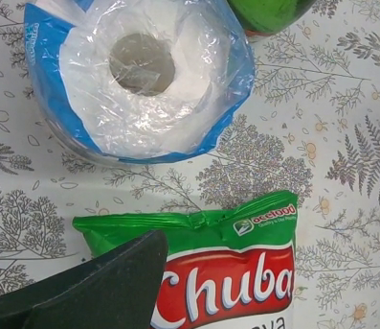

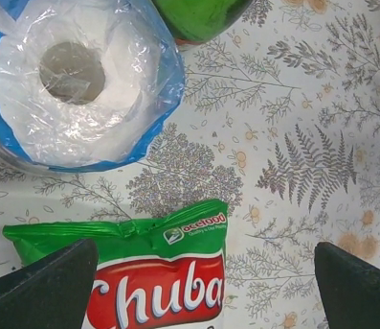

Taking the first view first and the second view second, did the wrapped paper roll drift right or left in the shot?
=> left
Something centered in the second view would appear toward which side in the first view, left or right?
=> right
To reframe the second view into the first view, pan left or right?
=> left
